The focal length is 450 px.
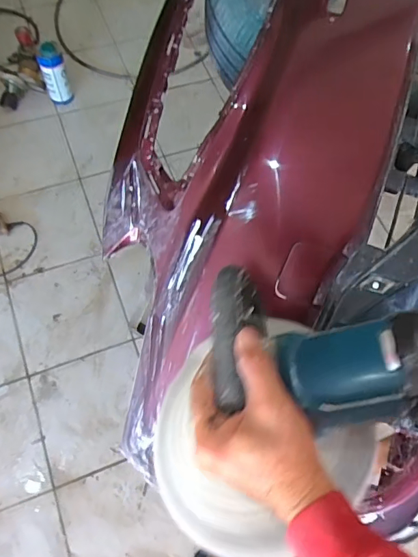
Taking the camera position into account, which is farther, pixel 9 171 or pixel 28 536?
pixel 9 171

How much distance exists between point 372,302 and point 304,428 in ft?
0.919

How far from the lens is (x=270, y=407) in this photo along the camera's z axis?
32.3 cm

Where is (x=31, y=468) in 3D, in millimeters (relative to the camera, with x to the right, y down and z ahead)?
(-444, 477, 1122)

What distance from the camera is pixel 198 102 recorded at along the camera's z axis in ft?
5.449

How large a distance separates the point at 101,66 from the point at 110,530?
153.6 cm

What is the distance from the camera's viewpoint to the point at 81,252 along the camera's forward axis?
1.384 metres

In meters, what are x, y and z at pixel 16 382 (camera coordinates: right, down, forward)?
(-0.520, 0.280, 1.206)

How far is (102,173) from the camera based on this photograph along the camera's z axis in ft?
4.848

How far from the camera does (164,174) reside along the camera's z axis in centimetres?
63.8

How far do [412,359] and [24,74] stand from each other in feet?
5.229

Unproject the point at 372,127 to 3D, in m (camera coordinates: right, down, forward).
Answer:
(0.484, -0.448, 1.325)

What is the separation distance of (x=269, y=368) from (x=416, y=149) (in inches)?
16.99

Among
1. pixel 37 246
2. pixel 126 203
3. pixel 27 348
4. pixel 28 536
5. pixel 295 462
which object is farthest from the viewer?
pixel 37 246

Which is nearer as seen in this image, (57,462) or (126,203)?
(126,203)

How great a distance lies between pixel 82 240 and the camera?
1404 millimetres

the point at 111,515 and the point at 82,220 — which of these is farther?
the point at 82,220

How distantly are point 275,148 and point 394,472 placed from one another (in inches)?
35.58

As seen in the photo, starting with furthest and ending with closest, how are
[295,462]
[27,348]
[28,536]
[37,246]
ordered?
[37,246] → [27,348] → [28,536] → [295,462]

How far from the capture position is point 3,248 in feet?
4.454

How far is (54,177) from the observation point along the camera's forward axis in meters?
1.497

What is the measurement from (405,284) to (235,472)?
34.4cm

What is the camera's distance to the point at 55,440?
1152 mm
